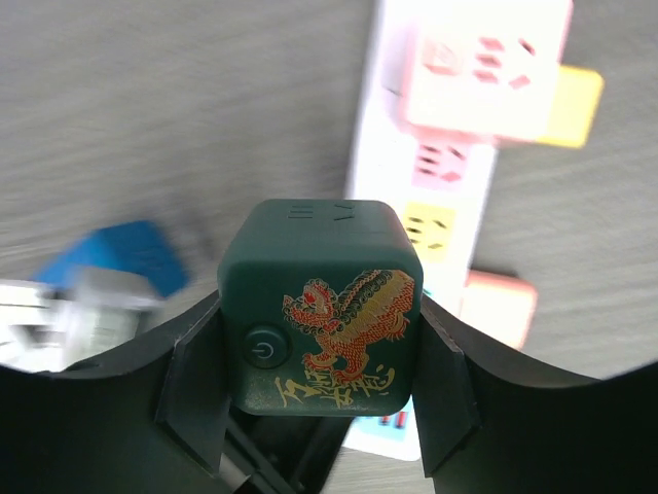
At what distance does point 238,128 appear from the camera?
0.274 m

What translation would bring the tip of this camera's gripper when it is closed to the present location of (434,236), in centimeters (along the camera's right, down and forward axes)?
(6.4, -2.4, 9.0)

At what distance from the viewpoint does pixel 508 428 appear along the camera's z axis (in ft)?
0.204

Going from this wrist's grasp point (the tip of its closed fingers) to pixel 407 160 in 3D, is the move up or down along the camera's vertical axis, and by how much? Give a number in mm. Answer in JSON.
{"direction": "up", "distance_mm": 68}

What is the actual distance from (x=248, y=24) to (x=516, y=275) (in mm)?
241

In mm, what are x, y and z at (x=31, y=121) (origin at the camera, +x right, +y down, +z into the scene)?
(-221, -92, 295)

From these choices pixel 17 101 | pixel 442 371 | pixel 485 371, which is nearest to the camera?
pixel 485 371

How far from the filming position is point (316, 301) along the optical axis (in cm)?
10.8

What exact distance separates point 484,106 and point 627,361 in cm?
21.4

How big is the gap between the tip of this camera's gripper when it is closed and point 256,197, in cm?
15.0

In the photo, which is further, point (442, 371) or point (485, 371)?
point (442, 371)

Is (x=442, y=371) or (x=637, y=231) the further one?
(x=637, y=231)

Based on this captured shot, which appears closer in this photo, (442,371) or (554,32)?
(442,371)

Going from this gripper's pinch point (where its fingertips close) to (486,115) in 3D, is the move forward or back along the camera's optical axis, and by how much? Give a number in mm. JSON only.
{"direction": "forward", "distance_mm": 19}

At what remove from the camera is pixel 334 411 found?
4.80 inches

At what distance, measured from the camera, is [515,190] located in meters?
0.256

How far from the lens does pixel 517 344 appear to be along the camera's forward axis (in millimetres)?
247

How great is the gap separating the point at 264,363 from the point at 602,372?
0.262m

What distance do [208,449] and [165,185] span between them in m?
0.225

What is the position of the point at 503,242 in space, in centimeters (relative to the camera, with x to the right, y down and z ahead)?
(11.3, -0.3, 26.4)

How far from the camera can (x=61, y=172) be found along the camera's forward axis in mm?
299

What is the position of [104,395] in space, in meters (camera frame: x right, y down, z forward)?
(-0.033, 0.022, 0.058)

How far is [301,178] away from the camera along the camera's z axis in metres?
0.275

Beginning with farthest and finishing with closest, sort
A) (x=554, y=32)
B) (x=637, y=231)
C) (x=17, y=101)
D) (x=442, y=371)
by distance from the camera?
(x=17, y=101) → (x=637, y=231) → (x=554, y=32) → (x=442, y=371)

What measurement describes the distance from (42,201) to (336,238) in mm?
297

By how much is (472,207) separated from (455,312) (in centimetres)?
6.5

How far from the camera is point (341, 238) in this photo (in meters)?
0.112
